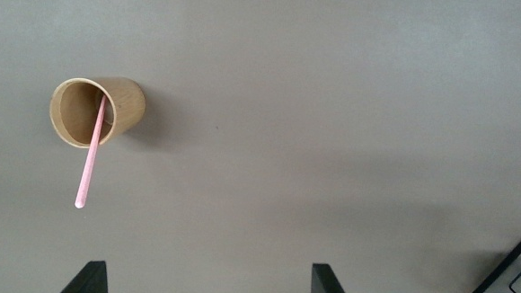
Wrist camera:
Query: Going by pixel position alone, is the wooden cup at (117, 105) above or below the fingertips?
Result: In the image, the wooden cup at (117, 105) is above the fingertips.
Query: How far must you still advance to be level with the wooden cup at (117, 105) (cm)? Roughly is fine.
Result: About 26 cm along the axis.
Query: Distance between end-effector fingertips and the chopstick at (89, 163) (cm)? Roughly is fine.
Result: 27 cm from the fingertips.
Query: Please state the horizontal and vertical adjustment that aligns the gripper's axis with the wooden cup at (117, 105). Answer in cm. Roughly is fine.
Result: Move 13 cm to the left and 8 cm up.
